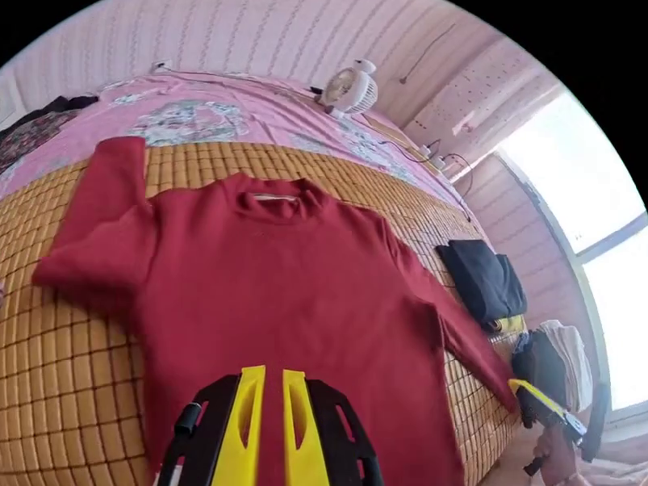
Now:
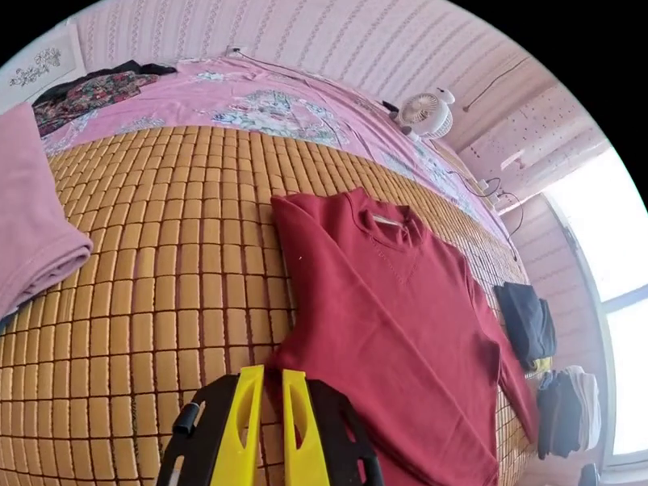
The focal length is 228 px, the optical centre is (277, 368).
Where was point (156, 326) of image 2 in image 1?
[41, 348]
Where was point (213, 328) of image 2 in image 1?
[80, 342]
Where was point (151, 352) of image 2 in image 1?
[39, 370]
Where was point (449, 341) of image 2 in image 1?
[362, 310]
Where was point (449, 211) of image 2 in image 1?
[374, 179]
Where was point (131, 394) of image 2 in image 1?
[29, 407]
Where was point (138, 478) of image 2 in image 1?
[39, 477]
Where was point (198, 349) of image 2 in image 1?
[70, 362]
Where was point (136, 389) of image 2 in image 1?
[32, 403]
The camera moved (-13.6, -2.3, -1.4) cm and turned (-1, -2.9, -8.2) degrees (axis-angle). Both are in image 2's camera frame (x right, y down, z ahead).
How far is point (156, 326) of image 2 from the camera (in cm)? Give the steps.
In image 1: (41, 348)
Lens distortion: too large to triangulate
Depth ≈ 20.0 cm
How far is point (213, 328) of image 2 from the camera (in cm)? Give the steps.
In image 1: (80, 342)
Lens distortion: too large to triangulate
Depth ≈ 21.6 cm
